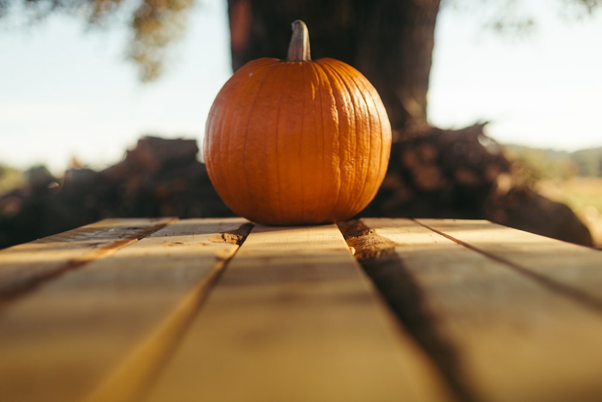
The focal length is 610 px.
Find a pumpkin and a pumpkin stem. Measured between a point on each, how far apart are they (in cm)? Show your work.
Pumpkin: pixel (297, 138), depth ≈ 75.1 cm
Pumpkin stem: pixel (299, 43), depth ≈ 83.4 cm
Gap across the image ≈ 13.8 cm
Depth gap = 83.4 - 75.1 = 8.3 cm
Distance = √(gap across the image² + depth gap²) = √(13.8² + 8.3²) = 16.1 cm
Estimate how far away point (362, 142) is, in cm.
77.6
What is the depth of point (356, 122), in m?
0.771
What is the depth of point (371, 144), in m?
0.786
